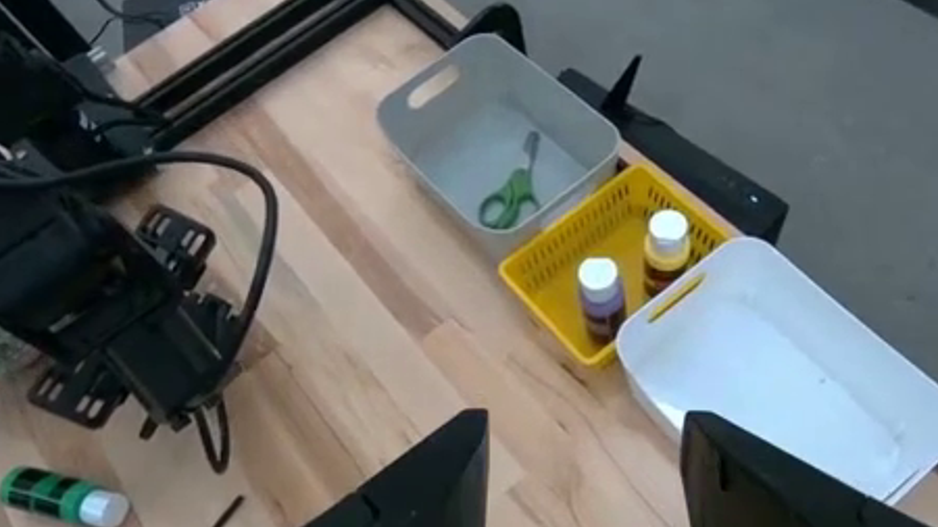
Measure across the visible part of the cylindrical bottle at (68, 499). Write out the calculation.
Physical size ~ 10.5 cm
Opposite edges: (3, 482), (126, 514)
Size in pixels = sqrt((126 - 3)**2 + (514 - 482)**2) = 127 px
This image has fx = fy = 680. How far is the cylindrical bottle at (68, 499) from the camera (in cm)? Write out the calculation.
Depth = focal length * physical size / size in pixels = 680 * 10.5 / 127 = 56.2 cm
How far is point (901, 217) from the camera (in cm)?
154.5
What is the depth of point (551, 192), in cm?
62.8
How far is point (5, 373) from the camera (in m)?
0.623
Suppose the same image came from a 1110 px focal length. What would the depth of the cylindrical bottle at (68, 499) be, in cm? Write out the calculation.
Depth = focal length * physical size / size in pixels = 1110 * 10.5 / 127 = 91.8 cm
